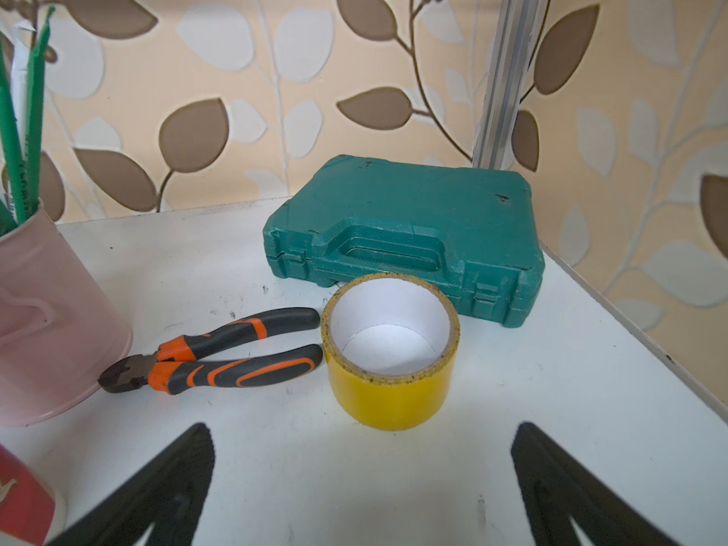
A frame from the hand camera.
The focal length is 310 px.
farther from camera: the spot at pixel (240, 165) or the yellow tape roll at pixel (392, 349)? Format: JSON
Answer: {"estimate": "spot at pixel (240, 165)"}
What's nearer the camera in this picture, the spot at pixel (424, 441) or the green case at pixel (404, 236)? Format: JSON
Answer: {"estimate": "spot at pixel (424, 441)"}
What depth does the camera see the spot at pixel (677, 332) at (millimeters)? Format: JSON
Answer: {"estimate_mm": 265}
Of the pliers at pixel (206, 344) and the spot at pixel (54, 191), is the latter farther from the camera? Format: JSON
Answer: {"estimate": true}
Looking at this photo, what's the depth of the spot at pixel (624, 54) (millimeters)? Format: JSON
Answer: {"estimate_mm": 281}
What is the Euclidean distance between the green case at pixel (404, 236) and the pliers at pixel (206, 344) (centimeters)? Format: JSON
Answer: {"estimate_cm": 18.0}
